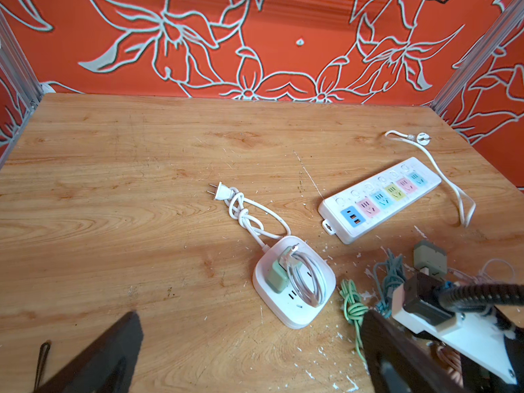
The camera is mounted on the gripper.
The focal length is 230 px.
How should the long white power strip located at (361,206) be displaced, using the camera's left/right, up/down and forward/back directions, so that it sits where the rounded square power strip located at (289,307) is? Measure in millimeters.
151 mm left / 115 mm down / 121 mm back
To reach the long white power strip located at (361,206), which vertical direction in the picture must the small green charger block located at (278,279) travel?
Up
Taking the small green charger block located at (278,279) as the fixed target, in which direction, right or left, must the long white power strip located at (361,206) travel within the frame?
Left
Does forward motion of 100 mm put the gripper's fingertips on the near side of the point level with the small green charger block located at (278,279)?
Yes
